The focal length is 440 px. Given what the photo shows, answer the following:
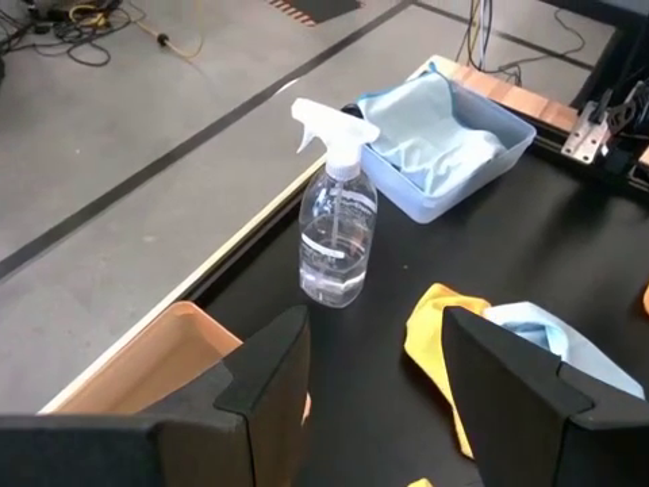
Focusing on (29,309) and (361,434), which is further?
(29,309)

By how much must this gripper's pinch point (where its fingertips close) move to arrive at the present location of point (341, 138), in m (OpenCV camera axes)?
(0.002, -0.111, 0.273)

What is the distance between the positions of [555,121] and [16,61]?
8.828ft

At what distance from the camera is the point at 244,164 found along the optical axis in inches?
76.64

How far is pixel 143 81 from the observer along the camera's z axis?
91.03 inches

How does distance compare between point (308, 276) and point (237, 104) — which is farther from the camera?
point (237, 104)

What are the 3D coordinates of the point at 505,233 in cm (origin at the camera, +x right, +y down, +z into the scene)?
(26.7, -1.5, 63.9)

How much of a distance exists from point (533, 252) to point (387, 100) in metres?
0.316

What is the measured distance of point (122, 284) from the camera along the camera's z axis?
1549 millimetres

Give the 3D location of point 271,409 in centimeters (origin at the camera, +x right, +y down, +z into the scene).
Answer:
(-0.8, 2.5, 6.7)

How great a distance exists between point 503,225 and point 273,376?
645 mm

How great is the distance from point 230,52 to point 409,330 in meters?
2.419

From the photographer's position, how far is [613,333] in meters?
0.543

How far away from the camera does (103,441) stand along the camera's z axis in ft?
0.116

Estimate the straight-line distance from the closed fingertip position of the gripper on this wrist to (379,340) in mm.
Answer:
434

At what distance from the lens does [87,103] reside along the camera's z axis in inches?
85.85

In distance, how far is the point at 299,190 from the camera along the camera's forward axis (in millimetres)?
660

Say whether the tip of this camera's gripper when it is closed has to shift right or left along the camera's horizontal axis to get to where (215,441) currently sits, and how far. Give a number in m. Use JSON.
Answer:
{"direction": "left", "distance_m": 0.025}

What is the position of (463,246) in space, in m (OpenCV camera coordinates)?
(0.199, 0.005, 0.621)

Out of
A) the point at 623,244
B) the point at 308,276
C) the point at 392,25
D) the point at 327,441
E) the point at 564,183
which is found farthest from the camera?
the point at 392,25

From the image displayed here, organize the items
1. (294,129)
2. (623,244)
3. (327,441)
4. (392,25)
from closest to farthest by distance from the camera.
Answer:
(327,441)
(623,244)
(294,129)
(392,25)

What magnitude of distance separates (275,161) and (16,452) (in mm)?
1976

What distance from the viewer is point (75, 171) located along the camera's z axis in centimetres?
189.7

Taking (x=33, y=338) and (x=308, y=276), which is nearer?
(x=308, y=276)

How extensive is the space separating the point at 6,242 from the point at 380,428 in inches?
68.21

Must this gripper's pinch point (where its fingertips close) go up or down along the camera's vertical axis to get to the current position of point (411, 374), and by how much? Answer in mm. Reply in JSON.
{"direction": "down", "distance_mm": 131}

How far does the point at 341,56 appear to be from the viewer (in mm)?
2558
